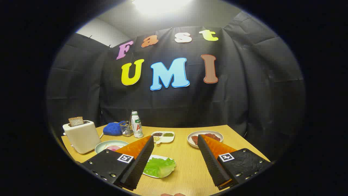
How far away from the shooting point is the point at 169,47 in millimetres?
745

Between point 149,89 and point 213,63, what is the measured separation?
644 mm

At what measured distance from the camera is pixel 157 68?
76.3 cm

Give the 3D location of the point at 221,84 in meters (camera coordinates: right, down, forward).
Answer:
(0.376, -0.166, 0.681)

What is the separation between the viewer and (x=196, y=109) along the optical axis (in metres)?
0.727

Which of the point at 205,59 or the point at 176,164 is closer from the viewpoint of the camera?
the point at 176,164

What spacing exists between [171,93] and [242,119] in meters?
0.686

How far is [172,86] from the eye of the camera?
2.398 feet

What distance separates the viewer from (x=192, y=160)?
0.941ft

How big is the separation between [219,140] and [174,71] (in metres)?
0.673

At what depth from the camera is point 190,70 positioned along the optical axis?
2.306 feet

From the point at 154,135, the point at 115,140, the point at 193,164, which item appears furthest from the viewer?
the point at 154,135

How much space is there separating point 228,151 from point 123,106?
3.269 ft

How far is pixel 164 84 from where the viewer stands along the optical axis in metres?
0.745

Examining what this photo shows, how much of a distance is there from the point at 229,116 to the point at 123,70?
1238 millimetres

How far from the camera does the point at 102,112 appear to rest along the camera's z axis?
3.016ft

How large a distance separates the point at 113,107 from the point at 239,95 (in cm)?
132.4

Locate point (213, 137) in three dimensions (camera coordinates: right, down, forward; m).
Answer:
(0.217, 0.236, 0.447)

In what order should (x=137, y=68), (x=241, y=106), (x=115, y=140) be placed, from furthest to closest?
1. (x=137, y=68)
2. (x=241, y=106)
3. (x=115, y=140)

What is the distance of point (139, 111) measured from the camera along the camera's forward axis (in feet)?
2.620

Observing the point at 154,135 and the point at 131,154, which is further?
the point at 154,135

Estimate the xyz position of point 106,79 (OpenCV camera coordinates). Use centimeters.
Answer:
(-94.7, -33.9, 89.0)

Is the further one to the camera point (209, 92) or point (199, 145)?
point (209, 92)
